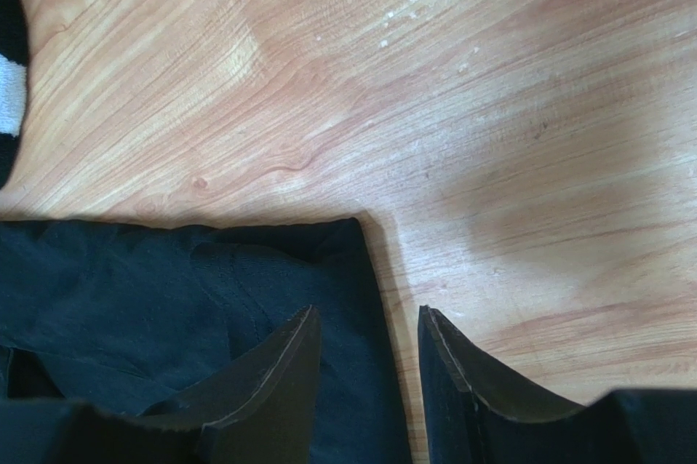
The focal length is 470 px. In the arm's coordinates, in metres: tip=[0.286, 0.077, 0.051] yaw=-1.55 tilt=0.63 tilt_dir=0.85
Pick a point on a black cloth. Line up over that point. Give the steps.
Black cloth: pixel (75, 310)
Spot straight below the gripper: (415, 264)
Gap right in the image ~ -0.220 m
Gap up in the image ~ -0.076 m
Image right, in the arm's axes = (cos(yaw), sin(yaw)) = (cos(-1.55), sin(-1.55)) = (0.021, -1.000)
Image up, in the arm's axes = (-sin(yaw), cos(yaw)) = (1.000, 0.021)
Move = gap right * image right + gap up * image up = -0.220 * (0.021, -1.000) + (-0.076) * (1.000, 0.021) = (-0.081, 0.218) m
Goal = tip + move = (0.286, 0.077) + (-0.081, 0.218) = (0.205, 0.295) m
Length of the move = sqrt((-0.081)**2 + 0.218**2) = 0.233 m
Lined up to begin with (within 0.02 m)? 0.233 >= 0.02, so no
